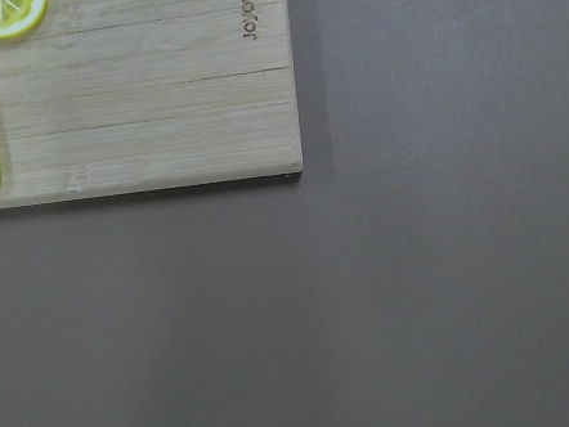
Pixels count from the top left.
From the camera, how far is pixel (289, 100)?

371 mm

Depth reading at pixel (90, 46)?

395 mm

Pixel (111, 383) is how far from the camera?

374 mm

what is distance of pixel (408, 292) to the camera

358 mm

Need depth of pixel (111, 58) from the camera.

392 mm

